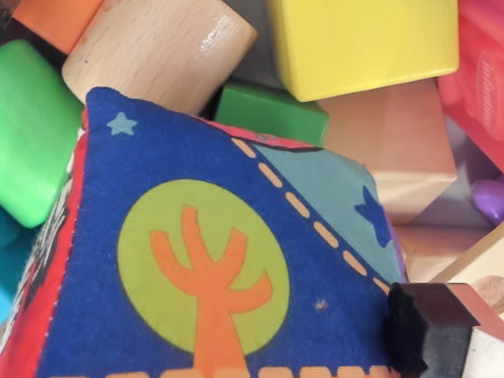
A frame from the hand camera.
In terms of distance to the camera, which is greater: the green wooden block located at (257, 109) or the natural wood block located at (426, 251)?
the natural wood block
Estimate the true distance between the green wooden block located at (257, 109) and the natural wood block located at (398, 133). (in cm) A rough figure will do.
about 5 cm
